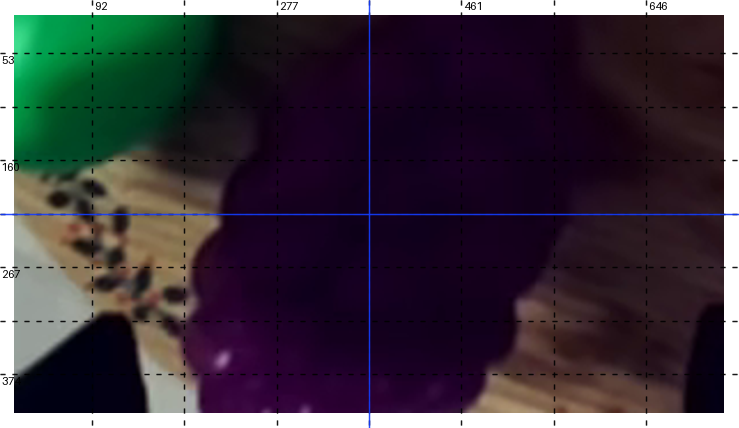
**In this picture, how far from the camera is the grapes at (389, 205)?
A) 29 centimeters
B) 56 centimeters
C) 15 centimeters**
C) 15 centimeters

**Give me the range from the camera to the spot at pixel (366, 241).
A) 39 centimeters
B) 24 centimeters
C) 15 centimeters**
C) 15 centimeters

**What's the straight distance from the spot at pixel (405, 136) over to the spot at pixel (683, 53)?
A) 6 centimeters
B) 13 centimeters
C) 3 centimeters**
A) 6 centimeters

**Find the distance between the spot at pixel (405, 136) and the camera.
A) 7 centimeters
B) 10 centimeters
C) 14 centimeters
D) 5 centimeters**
C) 14 centimeters

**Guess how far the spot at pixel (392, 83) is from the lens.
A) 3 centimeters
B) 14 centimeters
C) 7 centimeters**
B) 14 centimeters

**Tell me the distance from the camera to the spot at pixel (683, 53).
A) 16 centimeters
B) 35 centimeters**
A) 16 centimeters

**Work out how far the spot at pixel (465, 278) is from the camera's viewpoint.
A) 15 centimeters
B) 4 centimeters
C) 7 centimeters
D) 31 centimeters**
A) 15 centimeters

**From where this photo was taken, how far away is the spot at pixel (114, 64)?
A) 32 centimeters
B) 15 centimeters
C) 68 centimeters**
B) 15 centimeters

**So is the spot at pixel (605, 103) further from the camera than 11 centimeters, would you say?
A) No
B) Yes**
B) Yes

